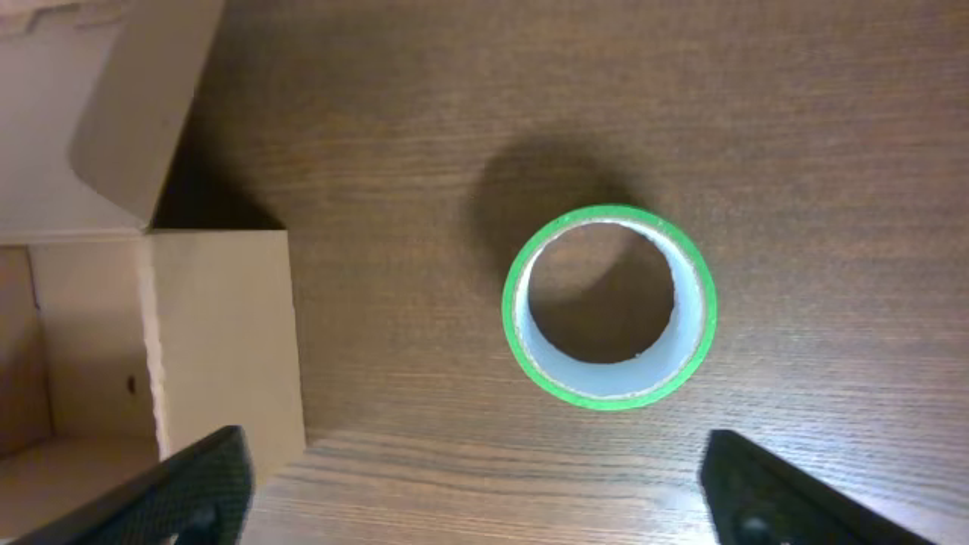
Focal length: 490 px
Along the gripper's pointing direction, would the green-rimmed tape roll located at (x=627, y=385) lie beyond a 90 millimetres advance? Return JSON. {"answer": true}
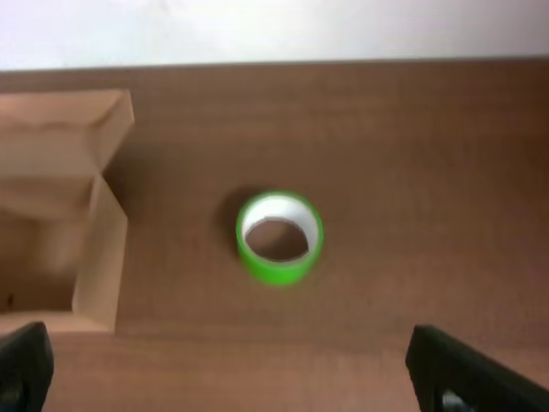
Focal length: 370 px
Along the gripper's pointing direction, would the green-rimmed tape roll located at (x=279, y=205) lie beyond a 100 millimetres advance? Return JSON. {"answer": true}
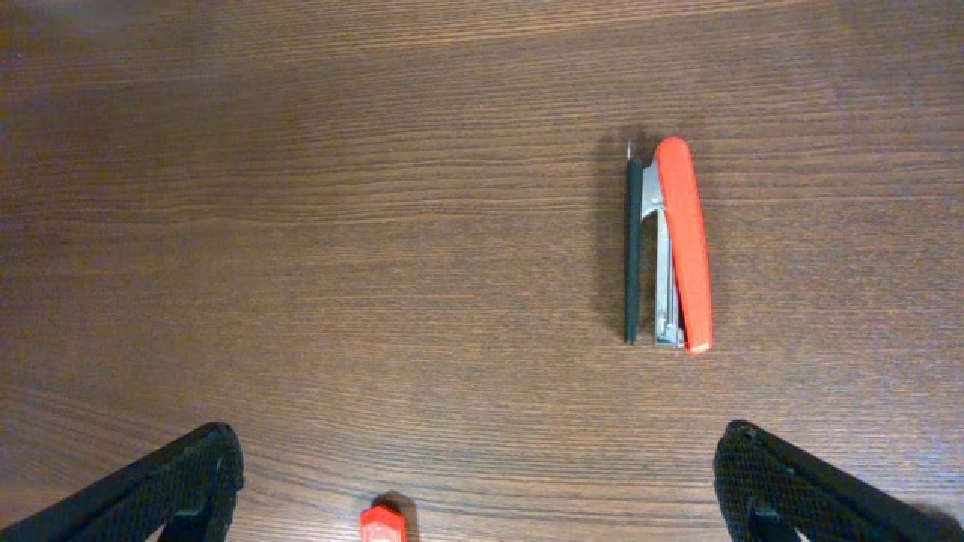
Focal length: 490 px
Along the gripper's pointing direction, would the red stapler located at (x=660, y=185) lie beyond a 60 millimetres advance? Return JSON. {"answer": true}
